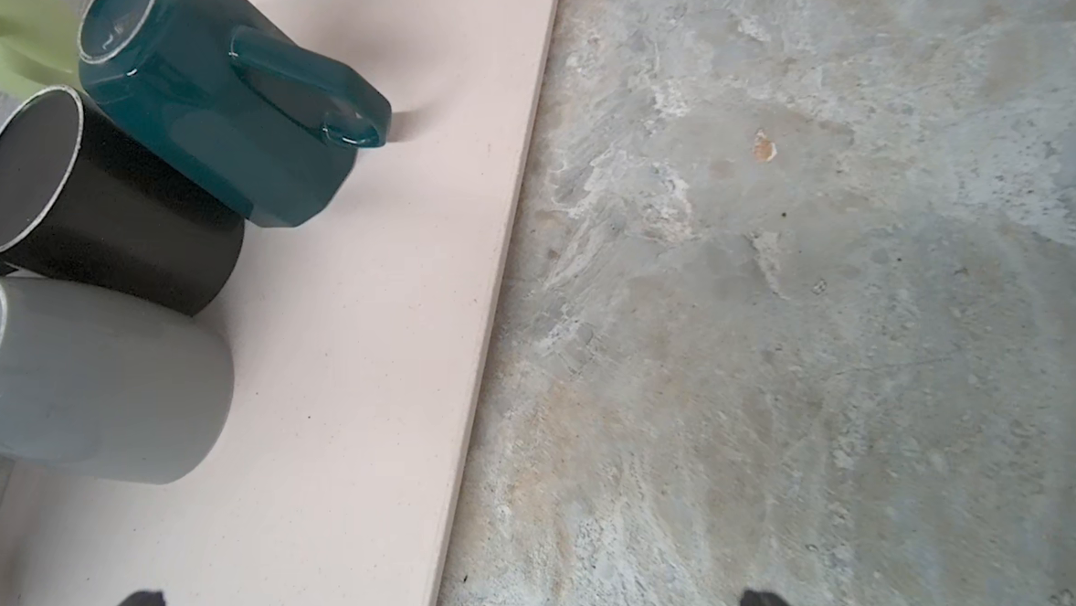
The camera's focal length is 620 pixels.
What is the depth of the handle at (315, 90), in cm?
25.8
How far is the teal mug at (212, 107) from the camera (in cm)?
27.6
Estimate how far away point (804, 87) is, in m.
0.24
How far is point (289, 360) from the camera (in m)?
0.30
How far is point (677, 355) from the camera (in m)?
0.23
